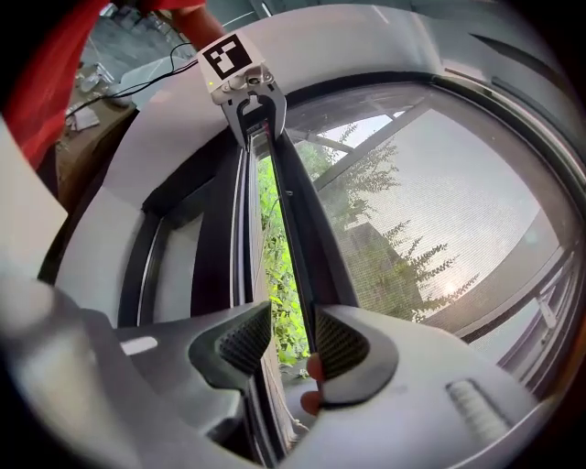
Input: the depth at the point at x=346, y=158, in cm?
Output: about 49 centimetres
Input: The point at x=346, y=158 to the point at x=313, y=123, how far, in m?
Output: about 0.19 metres
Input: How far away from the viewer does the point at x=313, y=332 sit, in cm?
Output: about 10 centimetres
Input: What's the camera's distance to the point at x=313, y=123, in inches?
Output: about 15 inches
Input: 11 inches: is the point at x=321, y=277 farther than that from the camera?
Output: nope
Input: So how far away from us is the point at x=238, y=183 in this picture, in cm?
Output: about 21 centimetres
